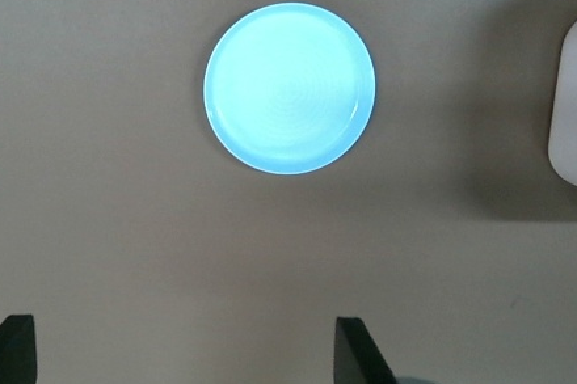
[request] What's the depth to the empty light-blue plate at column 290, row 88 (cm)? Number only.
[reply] 56.6
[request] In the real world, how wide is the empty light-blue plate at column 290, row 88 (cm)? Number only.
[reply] 18.7
